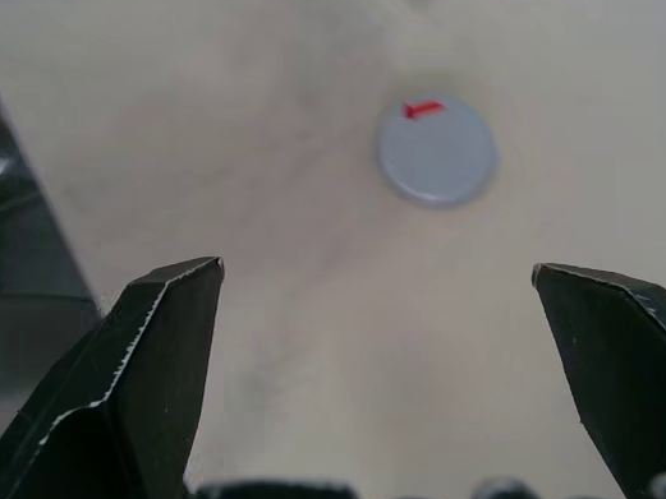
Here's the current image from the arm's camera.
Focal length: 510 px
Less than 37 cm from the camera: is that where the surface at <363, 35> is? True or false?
True.
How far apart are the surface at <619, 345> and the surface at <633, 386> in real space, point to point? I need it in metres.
0.006 m.
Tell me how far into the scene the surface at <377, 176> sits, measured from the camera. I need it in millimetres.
230 mm.
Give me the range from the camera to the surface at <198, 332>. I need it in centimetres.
8.9 cm.
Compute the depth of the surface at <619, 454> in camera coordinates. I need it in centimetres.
7.7 cm.
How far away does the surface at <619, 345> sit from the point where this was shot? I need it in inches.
2.9 in.
